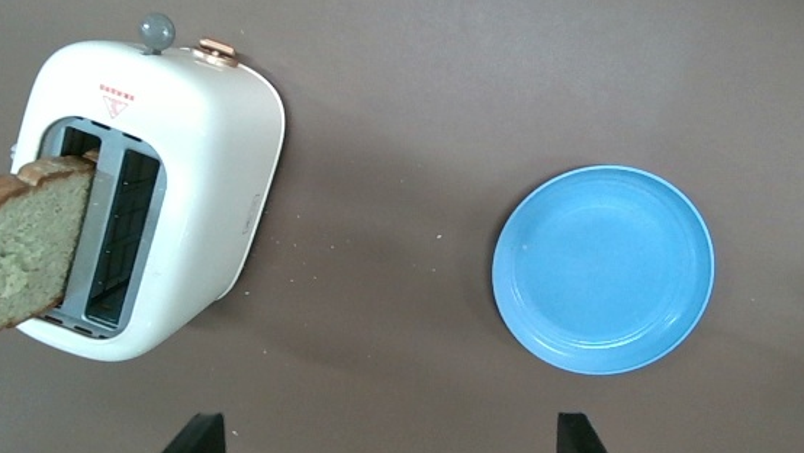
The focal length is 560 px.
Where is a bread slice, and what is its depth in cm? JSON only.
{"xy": [22, 219], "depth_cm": 33.2}
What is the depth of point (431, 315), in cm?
55.5
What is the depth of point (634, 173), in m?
0.496
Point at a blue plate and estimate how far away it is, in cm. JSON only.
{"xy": [603, 272], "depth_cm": 53.0}
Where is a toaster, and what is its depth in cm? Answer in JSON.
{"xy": [180, 127], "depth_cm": 36.3}
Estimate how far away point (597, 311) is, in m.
0.538
